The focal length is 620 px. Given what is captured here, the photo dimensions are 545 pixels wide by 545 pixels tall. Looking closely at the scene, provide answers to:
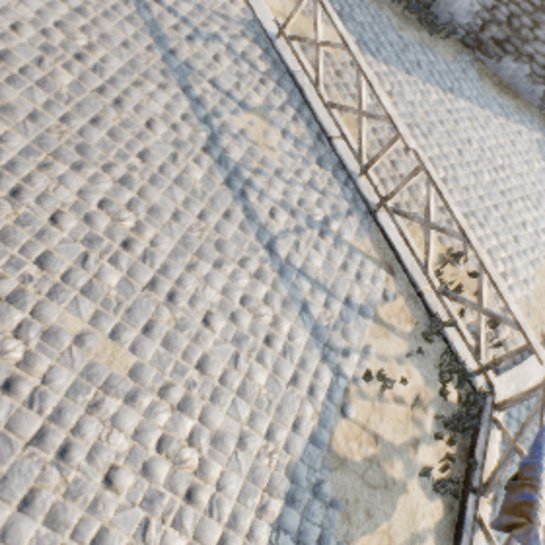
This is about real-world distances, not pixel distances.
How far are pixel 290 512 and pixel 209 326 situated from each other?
221 centimetres

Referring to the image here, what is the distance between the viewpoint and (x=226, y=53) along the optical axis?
9.78 meters

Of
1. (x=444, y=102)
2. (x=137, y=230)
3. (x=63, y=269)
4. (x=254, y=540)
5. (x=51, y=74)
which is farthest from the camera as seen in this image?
(x=444, y=102)

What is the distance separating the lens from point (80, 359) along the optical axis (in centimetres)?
651

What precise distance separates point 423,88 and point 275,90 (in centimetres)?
379

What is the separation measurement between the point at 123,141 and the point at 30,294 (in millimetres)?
2443

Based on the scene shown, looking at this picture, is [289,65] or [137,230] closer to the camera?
[137,230]

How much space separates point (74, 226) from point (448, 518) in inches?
221

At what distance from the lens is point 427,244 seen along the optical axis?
29.6 ft

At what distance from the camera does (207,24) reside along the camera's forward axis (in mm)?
9893

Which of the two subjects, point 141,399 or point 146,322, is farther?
point 146,322

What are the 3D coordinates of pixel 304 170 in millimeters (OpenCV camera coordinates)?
(516, -1566, 9345)

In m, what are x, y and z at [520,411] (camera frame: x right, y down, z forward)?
(5.68, 3.14, 13.85)

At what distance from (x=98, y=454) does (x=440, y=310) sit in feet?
17.3

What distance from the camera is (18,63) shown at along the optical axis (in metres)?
7.85

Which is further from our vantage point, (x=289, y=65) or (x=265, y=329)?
(x=289, y=65)

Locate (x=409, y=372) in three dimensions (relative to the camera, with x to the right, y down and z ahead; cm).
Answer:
(190, 135, 842)

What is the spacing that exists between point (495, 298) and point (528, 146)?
15.9ft

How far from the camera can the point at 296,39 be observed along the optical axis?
33.3 ft

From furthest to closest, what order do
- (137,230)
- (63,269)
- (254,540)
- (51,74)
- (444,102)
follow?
(444,102), (51,74), (137,230), (63,269), (254,540)

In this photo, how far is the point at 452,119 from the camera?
12.1 m

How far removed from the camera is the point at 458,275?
9.86 metres

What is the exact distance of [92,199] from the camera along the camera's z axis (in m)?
7.43
